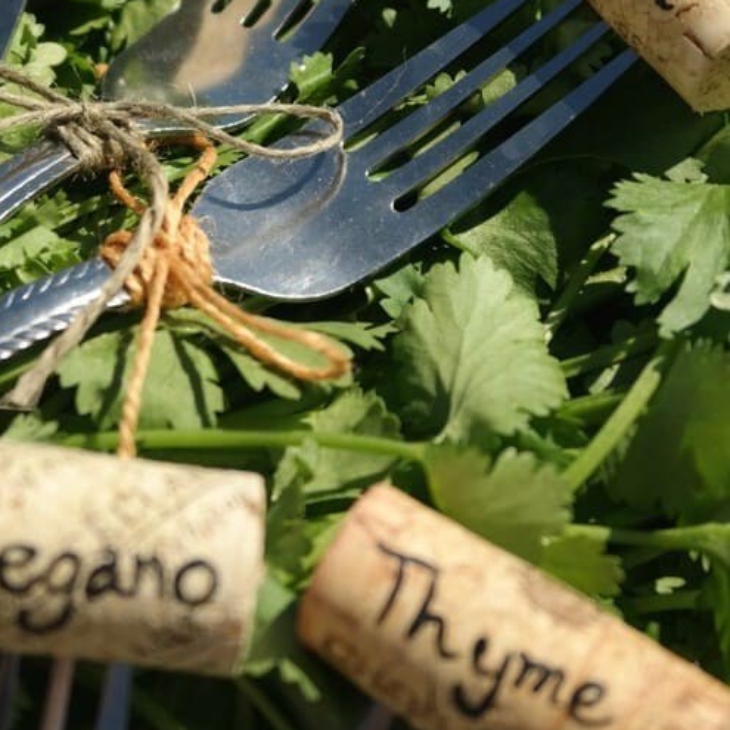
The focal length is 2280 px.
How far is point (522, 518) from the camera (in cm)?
23.9
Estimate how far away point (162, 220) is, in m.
0.255
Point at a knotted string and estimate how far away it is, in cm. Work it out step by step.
Position in the image: (192, 286)
Endpoints: (109, 177), (301, 381)
Size in pixels = sqrt((301 - 109)^2 + (381 - 177)^2) = 280 px
True size: about 3.1 cm
Distance from the camera = focal length * true size / size in pixels = 2280 * 3.1 / 280 = 25.2 cm
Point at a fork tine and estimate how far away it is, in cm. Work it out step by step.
Position in the image: (496, 162)
Endpoints: (387, 251), (634, 53)
Size in pixels = sqrt((634 - 387)^2 + (251 - 53)^2) = 317 px
True size: about 3.8 cm
Distance from the camera = focal length * true size / size in pixels = 2280 * 3.8 / 317 = 27.3 cm
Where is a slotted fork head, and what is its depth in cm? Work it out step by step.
Position in the image: (397, 161)
Endpoints: (220, 276), (600, 24)
Size in pixels = sqrt((600 - 220)^2 + (276 - 24)^2) = 456 px
True size: about 5.4 cm
Distance from the camera = focal length * true size / size in pixels = 2280 * 5.4 / 456 = 27.0 cm
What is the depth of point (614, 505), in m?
0.255
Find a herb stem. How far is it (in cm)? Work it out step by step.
Position in the image: (252, 441)
Endpoints: (64, 438), (423, 447)
Size in pixels = sqrt((423 - 64)^2 + (447 - 438)^2) = 359 px
True size: about 3.9 cm
Distance from the camera = focal length * true size / size in pixels = 2280 * 3.9 / 359 = 24.8 cm
